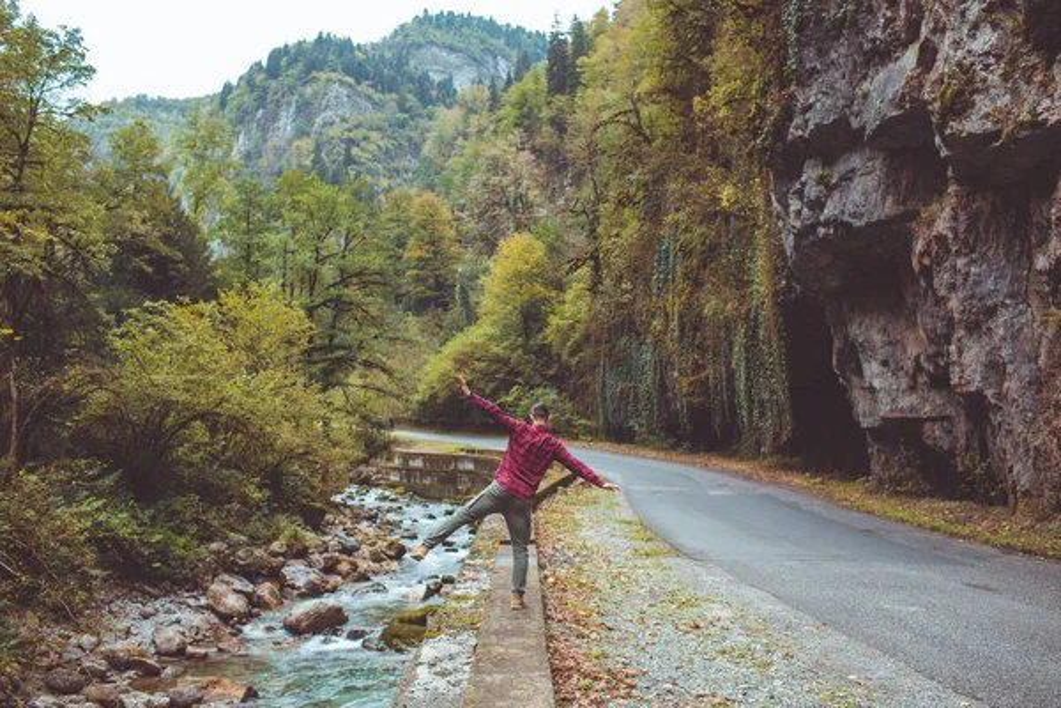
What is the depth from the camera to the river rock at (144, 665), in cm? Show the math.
Opposite edges: (129, 663), (162, 669)
Real size parallel to the image plane ≈ 38.5 cm
Apparent size = √((162 − 129)² + (669 − 663)²) = 34 px
Focal length ≈ 700 px
Distance from the camera = focal length × real size ÷ apparent size = 700 × 38.5 ÷ 34 = 792.6 cm
